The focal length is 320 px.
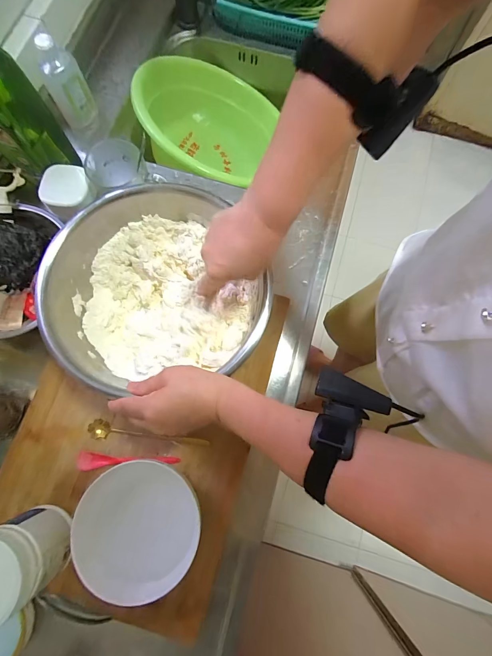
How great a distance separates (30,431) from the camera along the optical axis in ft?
1.489

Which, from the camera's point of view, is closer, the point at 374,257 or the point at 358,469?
the point at 358,469

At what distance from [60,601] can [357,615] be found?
796 millimetres

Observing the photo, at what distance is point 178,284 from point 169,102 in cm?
52.3

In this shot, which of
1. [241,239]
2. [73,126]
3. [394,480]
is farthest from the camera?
[73,126]

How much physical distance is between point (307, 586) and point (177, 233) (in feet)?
3.310

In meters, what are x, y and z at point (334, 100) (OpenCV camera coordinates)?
(0.066, -0.170, 0.237)

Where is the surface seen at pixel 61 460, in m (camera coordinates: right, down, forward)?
(-0.262, 0.189, 0.449)

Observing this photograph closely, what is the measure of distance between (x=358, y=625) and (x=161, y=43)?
1471 mm

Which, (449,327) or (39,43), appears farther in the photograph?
(39,43)

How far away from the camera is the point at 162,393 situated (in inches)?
12.78

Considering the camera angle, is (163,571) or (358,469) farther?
(163,571)

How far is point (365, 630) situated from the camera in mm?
805

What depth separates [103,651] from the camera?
0.420 m

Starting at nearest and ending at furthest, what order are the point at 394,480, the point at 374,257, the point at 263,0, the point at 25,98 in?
1. the point at 394,480
2. the point at 25,98
3. the point at 263,0
4. the point at 374,257

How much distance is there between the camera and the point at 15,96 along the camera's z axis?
1.395ft

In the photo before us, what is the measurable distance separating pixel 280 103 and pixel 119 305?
69.1cm

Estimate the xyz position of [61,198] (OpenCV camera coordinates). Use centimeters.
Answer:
(-26.4, -18.5, 45.3)

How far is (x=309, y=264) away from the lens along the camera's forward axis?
54.5cm

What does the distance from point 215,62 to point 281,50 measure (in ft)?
0.501

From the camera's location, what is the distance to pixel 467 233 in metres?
0.232

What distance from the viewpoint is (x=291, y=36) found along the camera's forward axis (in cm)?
70.4

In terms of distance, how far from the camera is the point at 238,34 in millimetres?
720
